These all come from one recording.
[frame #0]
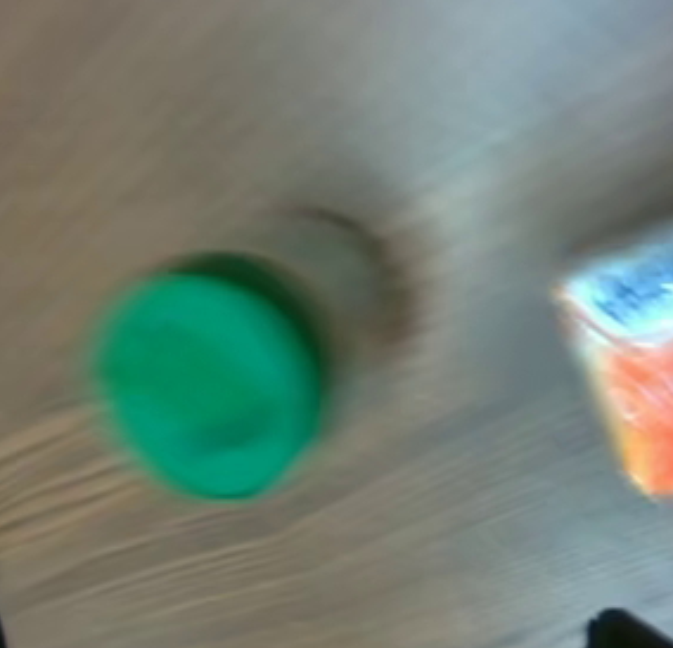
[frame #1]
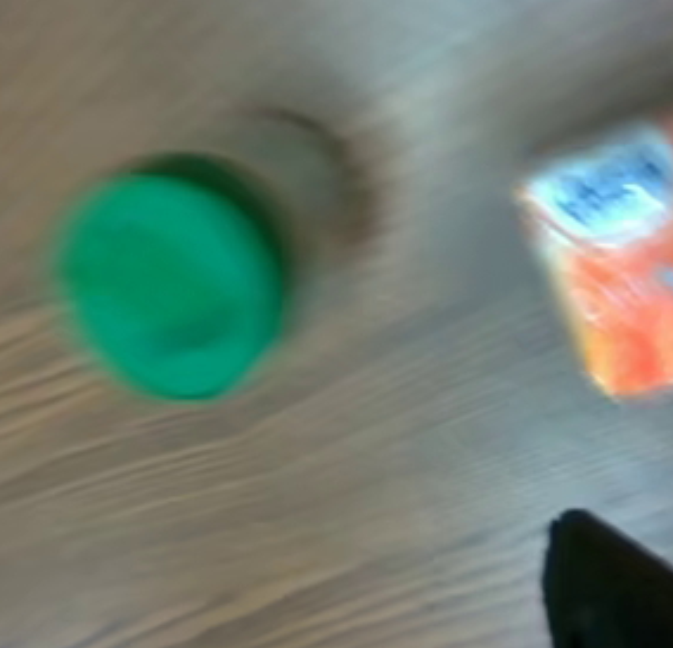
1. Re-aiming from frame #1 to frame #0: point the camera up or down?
up
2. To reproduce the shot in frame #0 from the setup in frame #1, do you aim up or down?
up
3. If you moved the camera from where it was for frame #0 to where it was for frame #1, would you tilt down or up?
down
